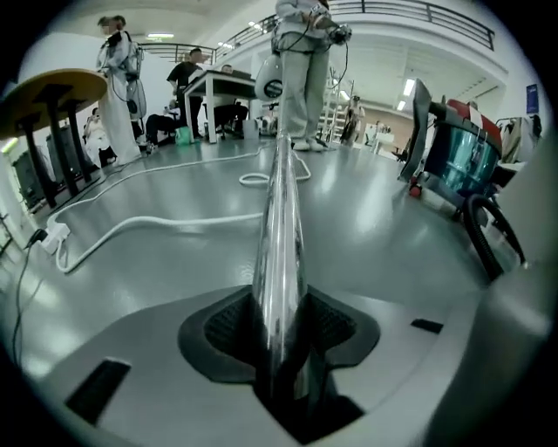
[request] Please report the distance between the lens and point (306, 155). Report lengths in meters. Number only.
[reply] 0.660
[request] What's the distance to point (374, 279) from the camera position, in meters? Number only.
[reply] 0.125
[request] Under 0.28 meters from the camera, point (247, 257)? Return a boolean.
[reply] true
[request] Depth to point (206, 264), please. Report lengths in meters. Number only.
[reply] 0.134
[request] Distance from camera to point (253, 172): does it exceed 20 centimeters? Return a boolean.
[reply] true
